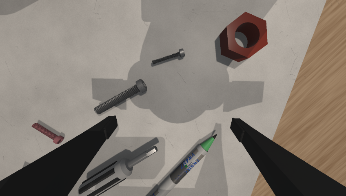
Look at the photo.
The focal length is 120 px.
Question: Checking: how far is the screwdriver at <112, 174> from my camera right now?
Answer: It's roughly 11.3 cm from the lens.

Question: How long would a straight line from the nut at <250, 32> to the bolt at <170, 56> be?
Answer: 7.4 cm

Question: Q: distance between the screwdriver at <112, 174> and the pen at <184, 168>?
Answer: 6.7 cm

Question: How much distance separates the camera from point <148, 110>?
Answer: 12.5 cm.

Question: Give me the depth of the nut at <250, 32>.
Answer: Roughly 11.0 cm from the viewpoint.

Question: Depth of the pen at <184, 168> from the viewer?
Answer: It's 11.9 cm away.

